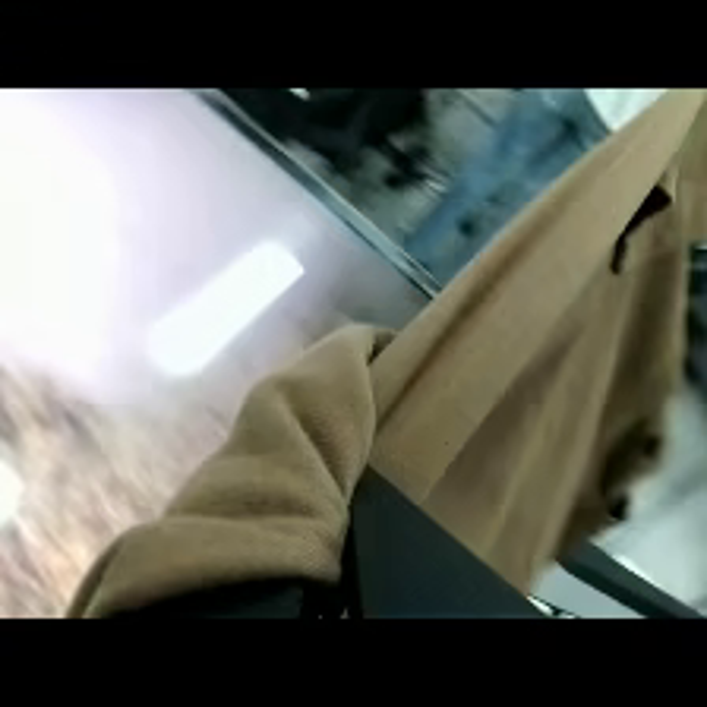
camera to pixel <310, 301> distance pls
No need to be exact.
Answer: 104 centimetres
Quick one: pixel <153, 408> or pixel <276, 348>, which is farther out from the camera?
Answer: Pixel <276, 348>
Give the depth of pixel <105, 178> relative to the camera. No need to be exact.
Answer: 98 centimetres
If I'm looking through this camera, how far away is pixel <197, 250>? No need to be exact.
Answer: 98 centimetres
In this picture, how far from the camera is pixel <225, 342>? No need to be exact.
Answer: 91 centimetres
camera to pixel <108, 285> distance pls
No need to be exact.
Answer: 87 centimetres
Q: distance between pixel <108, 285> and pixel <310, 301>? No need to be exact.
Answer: 28 centimetres
